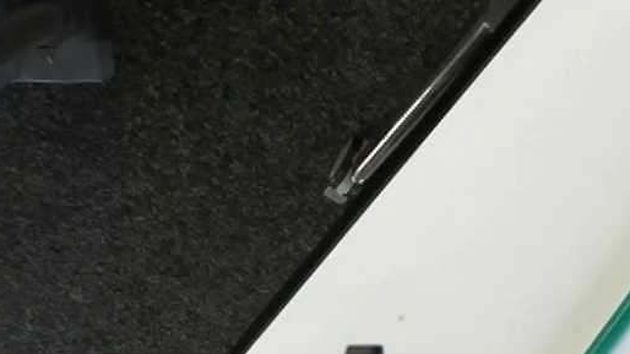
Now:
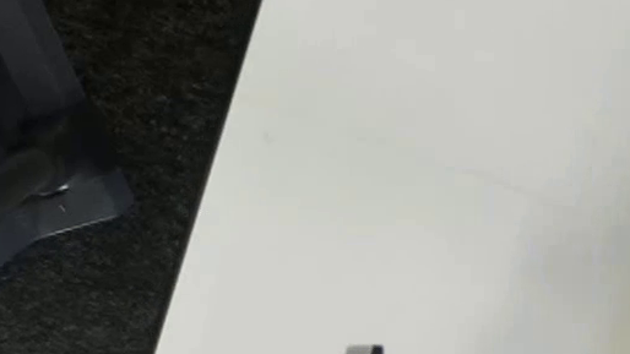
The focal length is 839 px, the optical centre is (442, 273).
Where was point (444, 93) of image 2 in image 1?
[578, 114]
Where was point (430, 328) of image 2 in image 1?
[525, 231]
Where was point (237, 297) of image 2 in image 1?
[430, 188]
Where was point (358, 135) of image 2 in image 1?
[528, 122]
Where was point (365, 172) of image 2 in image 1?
[524, 142]
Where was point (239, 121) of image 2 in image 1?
[471, 99]
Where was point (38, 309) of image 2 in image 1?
out of view
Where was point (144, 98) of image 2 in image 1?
out of view
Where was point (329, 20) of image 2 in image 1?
[536, 63]
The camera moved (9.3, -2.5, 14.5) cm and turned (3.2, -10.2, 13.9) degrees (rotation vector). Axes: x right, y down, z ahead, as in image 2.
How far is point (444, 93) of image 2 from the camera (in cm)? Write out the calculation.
In image 1: (578, 114)
Lens distortion: small
Without the rotation = (578, 114) rotated by (-3.2, 10.2, -13.9) degrees = (695, 109)
Disparity in x = 695 - 444 = 251 px
Pixels from centre = 695 - 442 = 253 px
Depth = (focal length × move right - pixels from centre × move ahead) / disparity = (839 × 9.3 - 253 × 14.5) / 251 = (7802.7 - 3668.5) / 251 = 4134.2 / 251 = 16.5 cm
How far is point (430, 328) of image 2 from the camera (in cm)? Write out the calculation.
In image 1: (525, 231)
Lens distortion: small
Without the rotation = (525, 231) rotated by (-3.2, 10.2, -13.9) degrees = (671, 239)
Disparity in x = 671 - 430 = 241 px
Pixels from centre = 671 - 442 = 229 px
Depth = (focal length × move right - pixels from centre × move ahead) / disparity = (839 × 9.3 - 229 × 14.5) / 241 = (7802.7 - 3320.5) / 241 = 4482.2 / 241 = 18.6 cm
